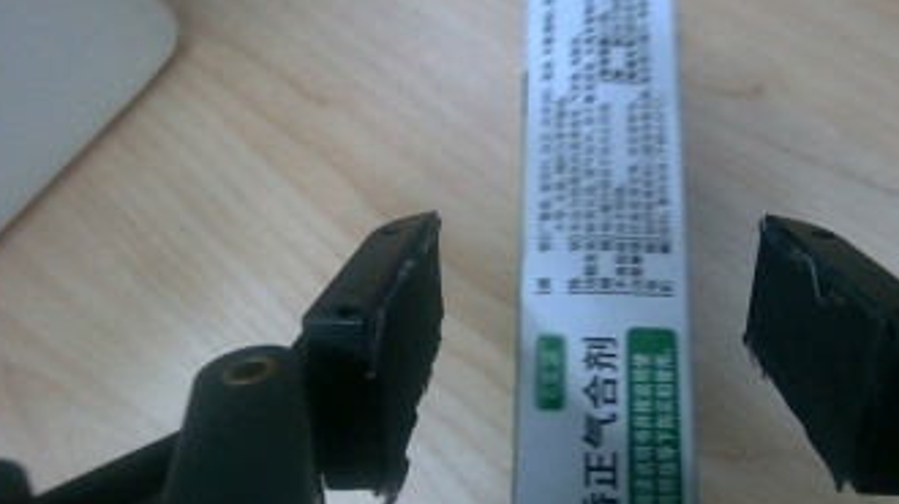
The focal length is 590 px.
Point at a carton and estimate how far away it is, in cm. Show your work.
Pixel: (603, 178)
Edges: (524, 231), (685, 231)
Apparent span = 685 - 524 = 161 px
Physical span ≈ 2.7 cm
Depth = focal length · physical span / apparent span = 590 · 2.7 / 161 = 9.9 cm
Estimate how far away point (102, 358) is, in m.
0.186
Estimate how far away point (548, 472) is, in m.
0.089
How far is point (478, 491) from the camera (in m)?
0.175
